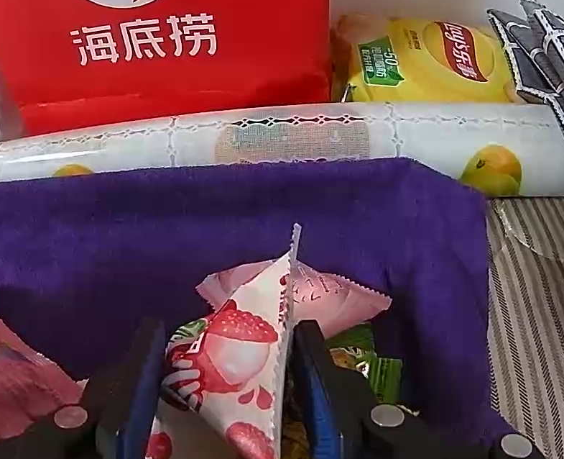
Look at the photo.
how far away is the point at (207, 49) from the camera in this shot
(in mm) Answer in JSON.
Answer:
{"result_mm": 243}
Give me the range from the camera to the point at (422, 60). (in mm) Answer in JSON.
Answer:
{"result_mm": 289}
Find the yellow chips bag and give the pixel. Answer in JSON.
Answer:
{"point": [435, 58]}
